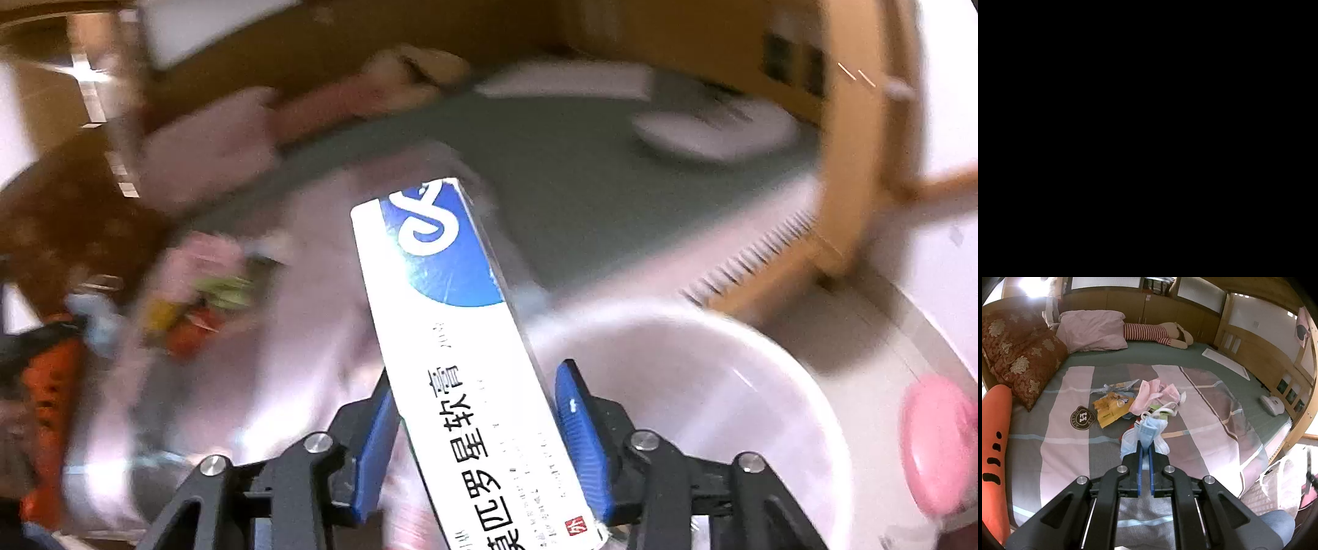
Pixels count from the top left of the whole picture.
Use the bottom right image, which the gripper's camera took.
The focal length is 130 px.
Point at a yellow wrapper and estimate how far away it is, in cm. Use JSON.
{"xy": [1112, 408], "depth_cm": 28.9}
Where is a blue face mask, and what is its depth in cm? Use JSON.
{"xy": [1150, 431], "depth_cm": 12.0}
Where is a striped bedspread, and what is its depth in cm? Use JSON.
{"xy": [1070, 445], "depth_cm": 26.6}
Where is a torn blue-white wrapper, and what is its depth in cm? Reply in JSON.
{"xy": [1116, 386], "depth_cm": 41.9}
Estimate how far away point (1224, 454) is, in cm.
30.8
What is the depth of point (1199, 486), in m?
0.06
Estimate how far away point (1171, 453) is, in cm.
29.8
